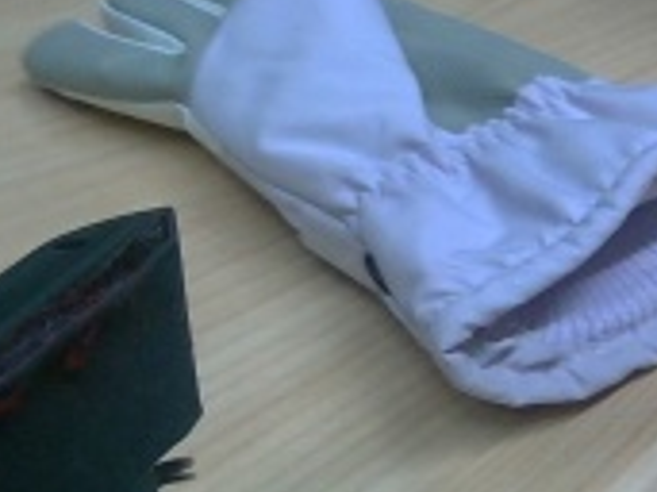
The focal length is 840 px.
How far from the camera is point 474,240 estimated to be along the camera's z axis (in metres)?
0.167

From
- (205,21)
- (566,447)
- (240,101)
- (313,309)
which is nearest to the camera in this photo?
(566,447)

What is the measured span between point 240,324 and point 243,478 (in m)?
0.044

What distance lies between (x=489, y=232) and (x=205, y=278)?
0.080m

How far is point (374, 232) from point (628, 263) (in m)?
0.057

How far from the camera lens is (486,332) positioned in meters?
0.159

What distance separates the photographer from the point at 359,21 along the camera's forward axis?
225 mm

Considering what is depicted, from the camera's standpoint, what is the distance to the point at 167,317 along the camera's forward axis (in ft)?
0.293

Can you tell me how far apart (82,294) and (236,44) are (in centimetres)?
17.0

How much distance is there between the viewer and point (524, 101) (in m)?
0.207

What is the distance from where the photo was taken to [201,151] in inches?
10.68

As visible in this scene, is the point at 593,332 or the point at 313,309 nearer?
the point at 593,332

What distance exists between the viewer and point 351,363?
0.187 metres

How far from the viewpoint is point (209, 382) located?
189 mm

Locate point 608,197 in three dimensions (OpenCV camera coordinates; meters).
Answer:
(0.056, -0.010, 0.161)

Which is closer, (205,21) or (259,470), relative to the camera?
(259,470)

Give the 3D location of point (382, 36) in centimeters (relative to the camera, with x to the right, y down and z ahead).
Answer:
(1.5, -5.6, 22.3)

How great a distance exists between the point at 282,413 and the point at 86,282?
0.343 feet

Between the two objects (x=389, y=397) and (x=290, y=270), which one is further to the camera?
(x=290, y=270)

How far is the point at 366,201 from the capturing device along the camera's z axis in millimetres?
184

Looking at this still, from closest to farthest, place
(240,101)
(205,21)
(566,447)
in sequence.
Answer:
(566,447) → (240,101) → (205,21)

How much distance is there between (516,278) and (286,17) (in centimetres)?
11.4

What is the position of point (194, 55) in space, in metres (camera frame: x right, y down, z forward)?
(-0.038, -0.056, 0.257)
